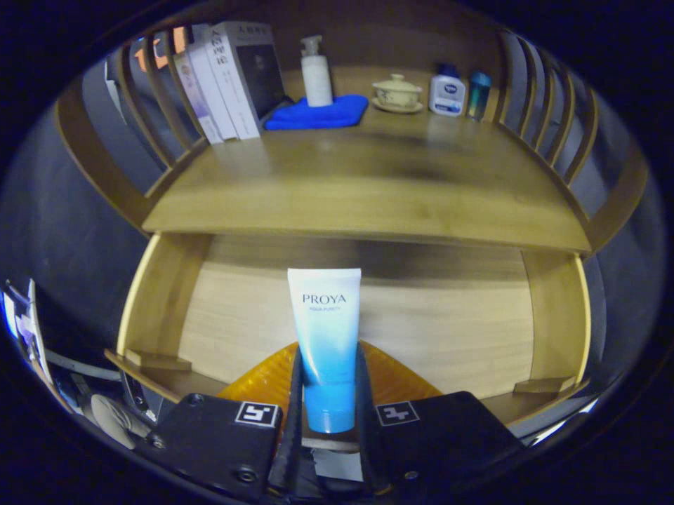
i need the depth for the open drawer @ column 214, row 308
26.0 cm
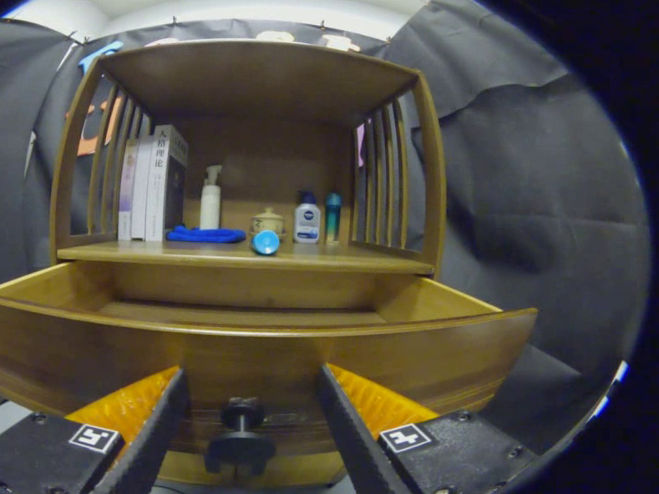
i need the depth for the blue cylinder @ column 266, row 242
32.2 cm
